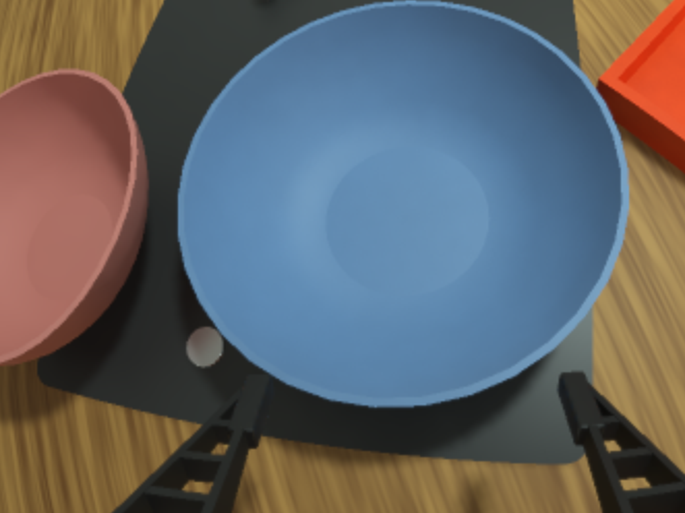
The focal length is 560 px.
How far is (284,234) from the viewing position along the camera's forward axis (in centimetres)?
25.6

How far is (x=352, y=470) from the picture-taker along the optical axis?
0.738 feet

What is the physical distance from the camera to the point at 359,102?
26.9 centimetres

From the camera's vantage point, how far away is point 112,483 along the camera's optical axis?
0.243m

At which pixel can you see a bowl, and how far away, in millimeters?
(402, 203), 257 millimeters

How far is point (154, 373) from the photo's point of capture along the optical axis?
0.257 metres

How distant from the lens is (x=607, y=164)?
0.655 feet

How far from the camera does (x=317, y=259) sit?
255 millimetres

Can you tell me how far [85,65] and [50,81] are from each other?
0.301 feet

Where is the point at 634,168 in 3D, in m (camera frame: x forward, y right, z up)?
(0.245, 0.142, 0.042)

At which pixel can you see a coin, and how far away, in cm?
(205,346), 25.4 cm

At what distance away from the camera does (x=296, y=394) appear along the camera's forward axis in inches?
9.45

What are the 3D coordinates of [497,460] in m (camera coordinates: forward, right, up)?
(0.213, 0.062, -0.085)
